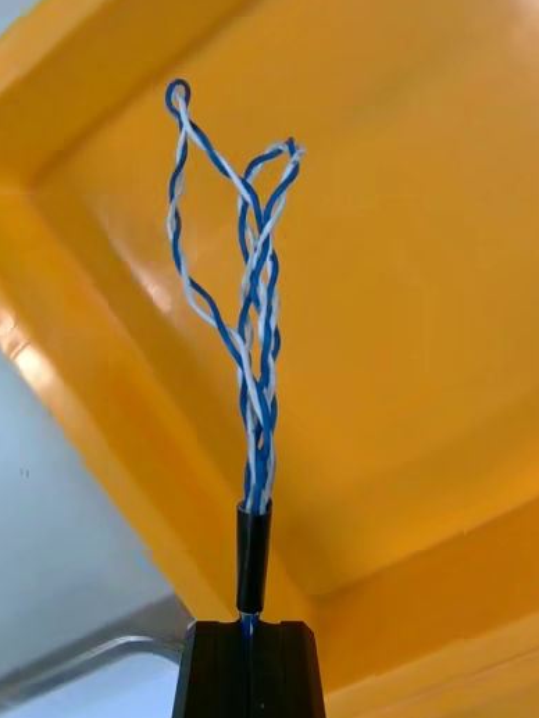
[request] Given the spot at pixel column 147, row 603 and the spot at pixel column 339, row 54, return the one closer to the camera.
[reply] The spot at pixel column 339, row 54.
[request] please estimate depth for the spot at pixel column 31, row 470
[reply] 30.9 cm.
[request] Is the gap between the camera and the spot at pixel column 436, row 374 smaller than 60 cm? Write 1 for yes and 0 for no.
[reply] 1
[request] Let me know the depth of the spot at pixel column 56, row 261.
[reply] 26.3 cm.
